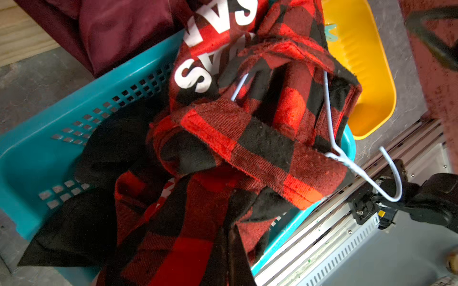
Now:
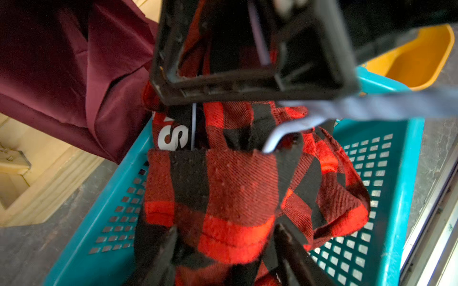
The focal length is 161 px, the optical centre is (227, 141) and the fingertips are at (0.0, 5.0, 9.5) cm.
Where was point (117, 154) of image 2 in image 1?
[102, 66]
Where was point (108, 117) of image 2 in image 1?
[107, 22]
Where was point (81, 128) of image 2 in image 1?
[68, 18]
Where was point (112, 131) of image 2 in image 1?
[105, 39]
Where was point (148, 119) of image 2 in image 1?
[150, 45]
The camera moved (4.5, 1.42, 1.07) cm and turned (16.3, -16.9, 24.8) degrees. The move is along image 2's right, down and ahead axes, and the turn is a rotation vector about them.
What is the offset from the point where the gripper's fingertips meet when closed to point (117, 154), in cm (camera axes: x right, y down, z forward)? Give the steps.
In image 1: (102, 66)
Lens distortion: small
With the camera's turn undone = (102, 66) rotated by (-16.3, 16.9, -24.8) degrees = (161, 160)
Shift in x = 161 - 117 = 44 px
Pixels from centre = 161 - 227 = -66 px
Depth = (focal length * move right - pixels from centre * move ahead) / shift = (161 * 4.5 - (-66) * 1.07) / 44 = (724.5 - (-70.62)) / 44 = 795.12 / 44 = 18.1 cm
Right of the camera: about -12.4 cm
Down from the camera: about 1.3 cm
Offset = (right, down, depth) - fingertips = (-12.4, 1.3, 18.1) - (0.0, 5.0, 9.5) = (-12.4, -3.7, 8.6) cm
Between the fingers? no
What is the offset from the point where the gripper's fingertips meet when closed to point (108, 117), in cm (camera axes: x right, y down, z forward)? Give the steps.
In image 1: (107, 22)
Lens distortion: small
With the camera's turn undone = (107, 22) rotated by (-16.3, 16.9, -24.8) degrees = (157, 129)
Shift in x = 157 - 108 = 49 px
Pixels from centre = 157 - 227 = -70 px
Depth = (focal length * move right - pixels from centre * move ahead) / shift = (161 * 4.5 - (-70) * 1.07) / 49 = (724.5 - (-74.9)) / 49 = 799.4 / 49 = 16.3 cm
Right of the camera = (x - centre x) * depth / focal length = (108 - 227) * 16.3 / 161 = -12.0 cm
Down from the camera = (y - centre y) * depth / focal length = (117 - 141) * 16.3 / 161 = -2.4 cm
Offset = (right, down, depth) - fingertips = (-12.0, -2.4, 16.3) - (0.0, 5.0, 9.5) = (-12.0, -7.4, 6.8) cm
Between the fingers? no
